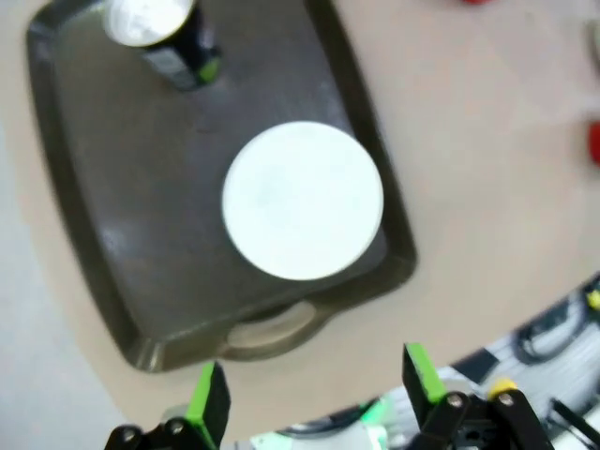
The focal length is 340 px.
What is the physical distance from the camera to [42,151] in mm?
247

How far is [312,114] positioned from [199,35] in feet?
0.403

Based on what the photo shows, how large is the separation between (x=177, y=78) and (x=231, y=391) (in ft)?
0.958

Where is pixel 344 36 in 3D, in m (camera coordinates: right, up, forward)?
(0.037, 0.159, 0.247)

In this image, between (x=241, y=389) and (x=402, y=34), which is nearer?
(x=402, y=34)

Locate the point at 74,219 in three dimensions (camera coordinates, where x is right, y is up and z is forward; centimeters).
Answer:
(-20.7, 1.0, 26.6)

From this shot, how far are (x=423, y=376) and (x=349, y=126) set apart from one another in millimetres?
227

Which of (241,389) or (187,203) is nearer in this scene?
(187,203)

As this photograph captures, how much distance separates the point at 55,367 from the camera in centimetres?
30.8

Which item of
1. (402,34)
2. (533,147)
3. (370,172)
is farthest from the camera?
(533,147)

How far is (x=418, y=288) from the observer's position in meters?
0.318

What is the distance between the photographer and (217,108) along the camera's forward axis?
0.272 m

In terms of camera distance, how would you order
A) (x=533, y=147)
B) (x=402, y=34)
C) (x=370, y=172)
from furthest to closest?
1. (x=533, y=147)
2. (x=402, y=34)
3. (x=370, y=172)

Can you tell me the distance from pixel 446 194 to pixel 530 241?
0.130 metres

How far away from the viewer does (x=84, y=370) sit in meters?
0.313

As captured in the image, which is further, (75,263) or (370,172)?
(75,263)

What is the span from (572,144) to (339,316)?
349 mm

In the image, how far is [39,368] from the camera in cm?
30.6

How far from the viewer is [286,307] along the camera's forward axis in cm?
30.5

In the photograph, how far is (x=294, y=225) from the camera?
0.788 feet

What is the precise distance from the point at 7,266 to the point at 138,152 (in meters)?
0.213

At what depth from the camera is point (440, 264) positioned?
31.6 cm

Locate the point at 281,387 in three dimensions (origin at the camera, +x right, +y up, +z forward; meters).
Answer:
(-0.018, -0.160, 0.321)
